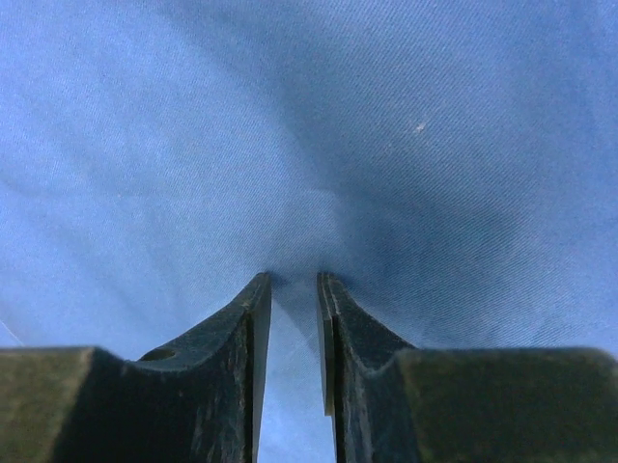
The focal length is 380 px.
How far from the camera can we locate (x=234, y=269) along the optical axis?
14.4cm

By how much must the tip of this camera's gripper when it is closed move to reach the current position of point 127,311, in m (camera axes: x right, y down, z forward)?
(-0.075, 0.017, 0.020)

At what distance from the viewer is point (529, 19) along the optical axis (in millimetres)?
86

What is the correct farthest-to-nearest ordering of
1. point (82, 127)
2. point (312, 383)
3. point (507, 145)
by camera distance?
point (312, 383) → point (82, 127) → point (507, 145)

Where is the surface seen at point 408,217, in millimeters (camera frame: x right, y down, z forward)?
(30, -5, 117)

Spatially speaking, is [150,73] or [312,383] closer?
[150,73]

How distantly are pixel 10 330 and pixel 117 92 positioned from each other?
0.16m

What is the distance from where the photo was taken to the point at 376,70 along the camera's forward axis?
0.10 metres

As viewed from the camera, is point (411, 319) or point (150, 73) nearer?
point (150, 73)

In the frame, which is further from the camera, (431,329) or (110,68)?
(431,329)

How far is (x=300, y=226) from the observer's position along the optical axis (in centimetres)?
12.8

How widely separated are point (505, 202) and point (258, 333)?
8.0 centimetres

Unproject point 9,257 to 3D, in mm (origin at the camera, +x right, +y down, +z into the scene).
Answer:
(-135, 11, 168)

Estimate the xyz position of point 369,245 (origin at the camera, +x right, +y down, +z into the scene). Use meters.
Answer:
(0.019, 0.004, 0.126)

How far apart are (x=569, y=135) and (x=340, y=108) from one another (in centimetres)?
5.9

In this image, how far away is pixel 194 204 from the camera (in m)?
0.13

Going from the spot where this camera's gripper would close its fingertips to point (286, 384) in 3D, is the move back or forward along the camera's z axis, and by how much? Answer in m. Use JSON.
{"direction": "forward", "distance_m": 0.022}

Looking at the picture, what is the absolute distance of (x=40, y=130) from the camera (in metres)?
0.13

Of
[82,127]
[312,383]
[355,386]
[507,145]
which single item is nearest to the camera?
[355,386]

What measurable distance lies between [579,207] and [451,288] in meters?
0.04

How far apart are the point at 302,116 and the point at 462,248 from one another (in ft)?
0.21

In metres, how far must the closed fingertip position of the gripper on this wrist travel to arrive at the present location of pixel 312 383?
0.05

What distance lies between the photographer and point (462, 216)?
0.372ft

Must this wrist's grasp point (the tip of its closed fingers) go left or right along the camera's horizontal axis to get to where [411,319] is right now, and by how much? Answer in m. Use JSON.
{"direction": "right", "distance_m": 0.043}

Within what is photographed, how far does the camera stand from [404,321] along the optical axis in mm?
138

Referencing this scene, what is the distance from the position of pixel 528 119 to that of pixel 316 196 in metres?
0.06

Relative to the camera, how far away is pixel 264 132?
114 millimetres
